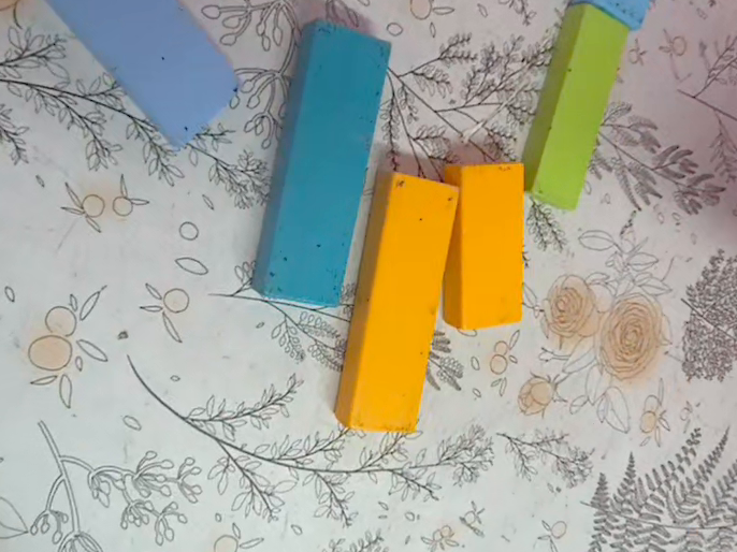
Question: the long yellow block at column 415, row 206, width
Report lengths in cm. Format: JSON
Answer: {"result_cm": 3.2}

Question: Guess how far the long yellow block at column 415, row 206 is from the lens. Report lengths in cm. Format: JSON
Answer: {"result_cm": 26.2}

